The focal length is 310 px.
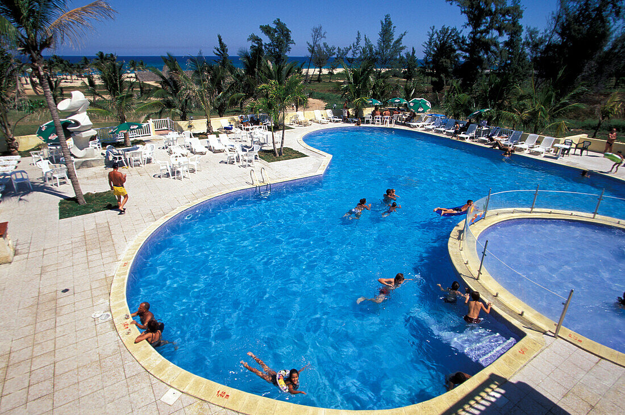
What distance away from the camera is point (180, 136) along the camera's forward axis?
16.5 meters

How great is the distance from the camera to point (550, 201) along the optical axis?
9.35m

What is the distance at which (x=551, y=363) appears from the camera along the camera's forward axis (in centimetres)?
469

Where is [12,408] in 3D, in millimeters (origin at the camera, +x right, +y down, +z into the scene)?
(-3923, 2629, 3994)

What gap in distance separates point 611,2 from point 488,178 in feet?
90.4

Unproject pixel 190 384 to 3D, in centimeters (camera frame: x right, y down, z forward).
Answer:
(-174, 252, 435)

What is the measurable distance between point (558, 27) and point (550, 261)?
34.4 m

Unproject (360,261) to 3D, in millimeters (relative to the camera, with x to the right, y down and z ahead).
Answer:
(1296, 1464, 8234)

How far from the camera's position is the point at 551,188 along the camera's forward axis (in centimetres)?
1288

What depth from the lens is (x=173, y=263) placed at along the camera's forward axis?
7.87 meters

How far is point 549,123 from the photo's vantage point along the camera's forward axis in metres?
17.7

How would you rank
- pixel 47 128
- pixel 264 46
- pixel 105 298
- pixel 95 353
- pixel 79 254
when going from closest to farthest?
pixel 95 353 → pixel 105 298 → pixel 79 254 → pixel 47 128 → pixel 264 46

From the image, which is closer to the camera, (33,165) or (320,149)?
(33,165)

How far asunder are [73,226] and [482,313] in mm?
10420

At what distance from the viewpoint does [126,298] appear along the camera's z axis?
238 inches

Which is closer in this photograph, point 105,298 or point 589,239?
point 105,298

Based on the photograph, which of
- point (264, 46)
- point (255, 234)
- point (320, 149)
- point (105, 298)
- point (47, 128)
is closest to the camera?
point (105, 298)

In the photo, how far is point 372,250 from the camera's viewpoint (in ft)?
28.5

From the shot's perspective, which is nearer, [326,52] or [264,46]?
[264,46]

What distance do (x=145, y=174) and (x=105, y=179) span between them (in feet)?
4.65

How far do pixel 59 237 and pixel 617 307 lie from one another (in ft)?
42.6

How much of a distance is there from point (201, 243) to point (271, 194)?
147 inches

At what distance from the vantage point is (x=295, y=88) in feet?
47.1
